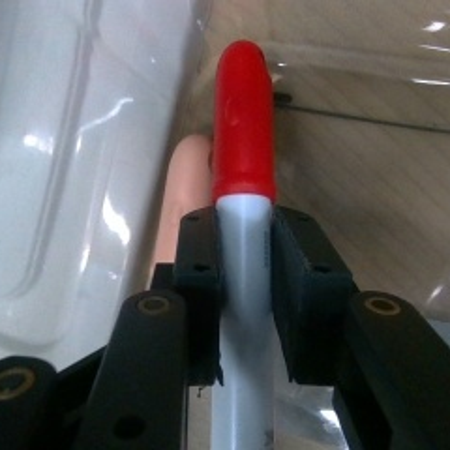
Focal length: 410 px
The estimated width of the red cap is 1.4 cm.
The distance between the camera and the red cap comes out to 10.2 cm.
